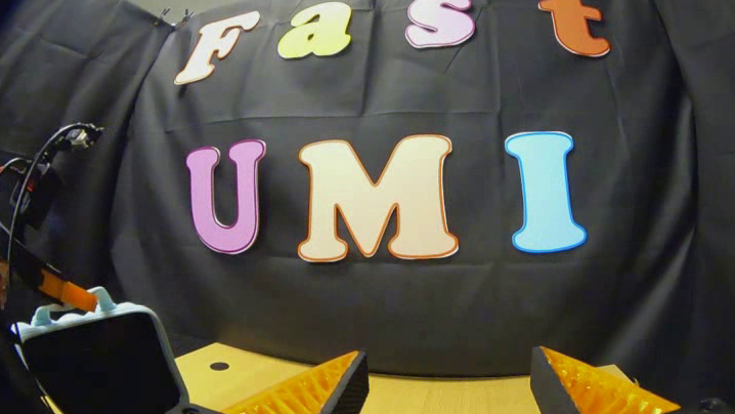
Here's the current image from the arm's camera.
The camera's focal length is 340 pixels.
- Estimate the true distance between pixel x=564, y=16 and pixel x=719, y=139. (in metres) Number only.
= 0.583
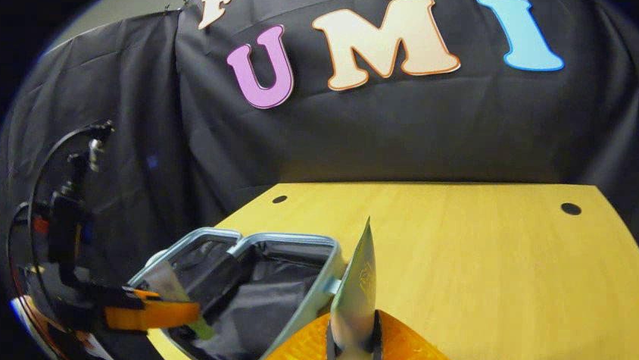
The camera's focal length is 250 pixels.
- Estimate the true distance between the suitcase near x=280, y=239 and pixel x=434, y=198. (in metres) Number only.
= 0.399
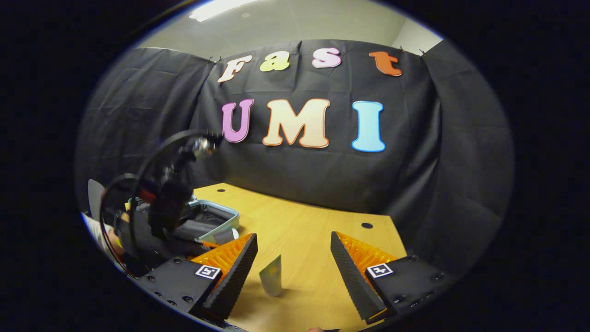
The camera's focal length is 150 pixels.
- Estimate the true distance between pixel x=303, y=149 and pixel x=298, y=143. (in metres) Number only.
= 0.046
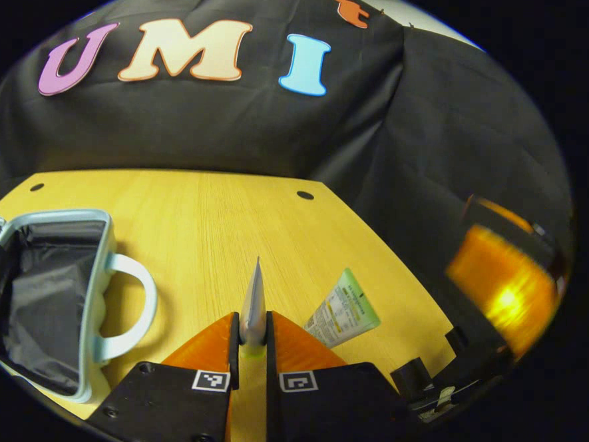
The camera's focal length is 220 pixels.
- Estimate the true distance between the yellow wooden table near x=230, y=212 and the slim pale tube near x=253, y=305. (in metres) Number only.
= 0.363
